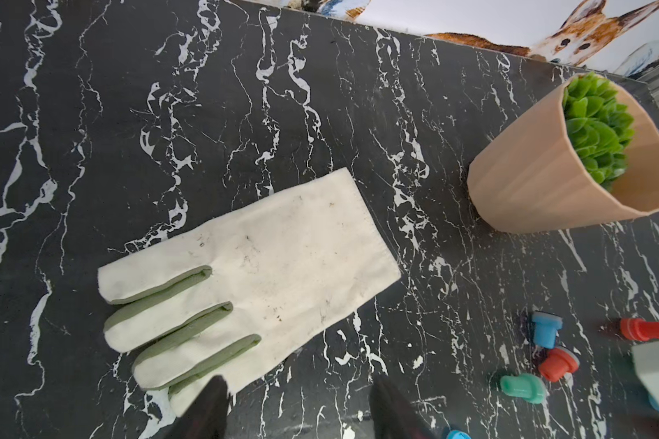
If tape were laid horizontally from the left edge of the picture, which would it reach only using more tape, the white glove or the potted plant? the potted plant
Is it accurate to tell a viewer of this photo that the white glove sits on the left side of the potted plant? yes
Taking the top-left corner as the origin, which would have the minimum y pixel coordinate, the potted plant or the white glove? the potted plant
